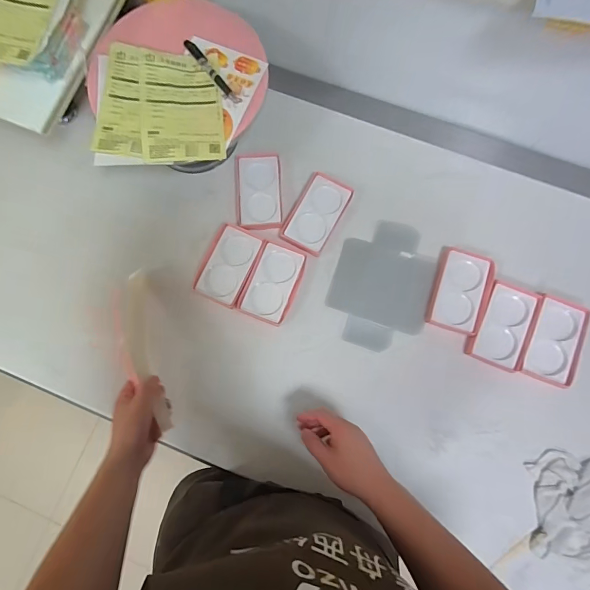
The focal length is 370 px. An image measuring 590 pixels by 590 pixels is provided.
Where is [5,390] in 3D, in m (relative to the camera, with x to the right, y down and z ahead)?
(-1.297, 0.426, 1.509)

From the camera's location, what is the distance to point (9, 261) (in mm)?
666

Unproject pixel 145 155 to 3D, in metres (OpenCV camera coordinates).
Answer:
(-0.234, -0.214, 0.571)

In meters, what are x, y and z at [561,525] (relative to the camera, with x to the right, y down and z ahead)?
(0.430, 0.379, 0.606)

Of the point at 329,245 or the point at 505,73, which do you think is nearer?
the point at 329,245

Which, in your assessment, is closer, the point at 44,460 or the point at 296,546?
the point at 296,546

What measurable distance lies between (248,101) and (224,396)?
1.652ft

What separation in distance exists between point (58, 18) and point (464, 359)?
0.824 m

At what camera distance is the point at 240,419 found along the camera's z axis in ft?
2.159

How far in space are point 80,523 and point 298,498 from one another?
0.832 ft

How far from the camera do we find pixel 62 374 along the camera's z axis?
2.056 ft

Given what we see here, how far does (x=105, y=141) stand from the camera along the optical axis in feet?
1.886

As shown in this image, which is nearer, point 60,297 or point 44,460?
point 60,297

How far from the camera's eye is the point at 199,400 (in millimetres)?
659

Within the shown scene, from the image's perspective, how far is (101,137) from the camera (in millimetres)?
578

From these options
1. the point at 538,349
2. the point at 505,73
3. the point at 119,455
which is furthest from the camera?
the point at 505,73

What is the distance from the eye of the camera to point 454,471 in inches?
24.15

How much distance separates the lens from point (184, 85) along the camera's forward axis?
0.602 metres

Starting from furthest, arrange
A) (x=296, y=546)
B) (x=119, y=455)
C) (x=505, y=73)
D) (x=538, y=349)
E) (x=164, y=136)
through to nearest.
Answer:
(x=505, y=73) > (x=538, y=349) > (x=164, y=136) > (x=119, y=455) > (x=296, y=546)

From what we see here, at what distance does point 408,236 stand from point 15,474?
2.014 m

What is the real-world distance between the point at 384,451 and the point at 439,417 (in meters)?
0.111

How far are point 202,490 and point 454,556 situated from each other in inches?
13.84

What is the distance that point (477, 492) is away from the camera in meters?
0.605
